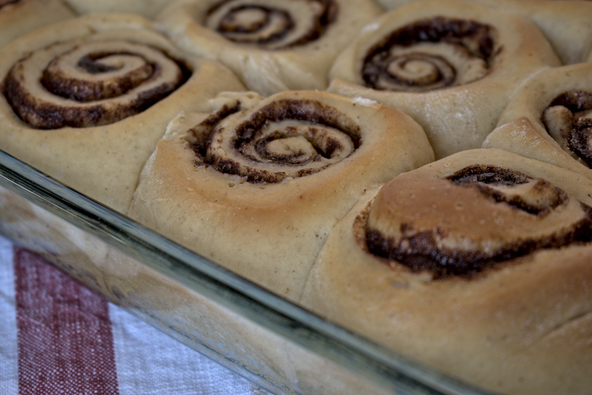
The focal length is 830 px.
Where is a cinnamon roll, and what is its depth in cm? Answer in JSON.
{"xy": [272, 178], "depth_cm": 22.7}
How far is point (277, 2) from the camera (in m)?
0.318
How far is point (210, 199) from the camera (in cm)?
22.3
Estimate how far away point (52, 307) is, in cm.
25.6
